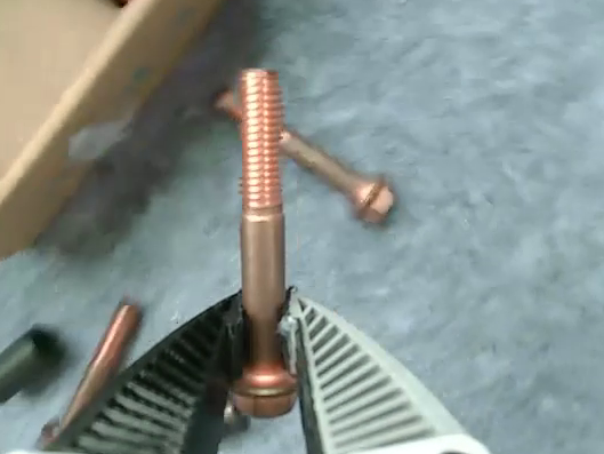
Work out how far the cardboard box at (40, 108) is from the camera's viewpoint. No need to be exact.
About 20 cm
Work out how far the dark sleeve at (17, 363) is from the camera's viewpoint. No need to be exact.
About 20 cm
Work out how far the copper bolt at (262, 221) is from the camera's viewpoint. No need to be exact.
About 12 cm
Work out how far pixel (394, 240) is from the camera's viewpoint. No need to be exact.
About 20 cm
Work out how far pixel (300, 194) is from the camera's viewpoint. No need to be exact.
About 20 cm
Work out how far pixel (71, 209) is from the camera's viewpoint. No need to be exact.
About 21 cm
